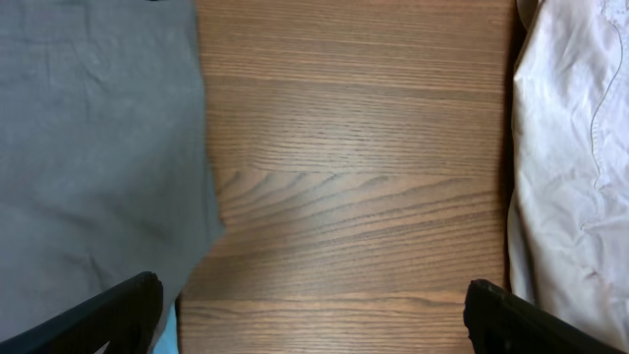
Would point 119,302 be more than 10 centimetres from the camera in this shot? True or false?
False
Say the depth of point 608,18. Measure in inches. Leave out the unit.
13
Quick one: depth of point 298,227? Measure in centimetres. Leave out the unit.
31
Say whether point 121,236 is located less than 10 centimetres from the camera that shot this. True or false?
False
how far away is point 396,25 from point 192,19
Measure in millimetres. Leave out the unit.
201
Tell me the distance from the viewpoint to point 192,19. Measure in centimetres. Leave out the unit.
27
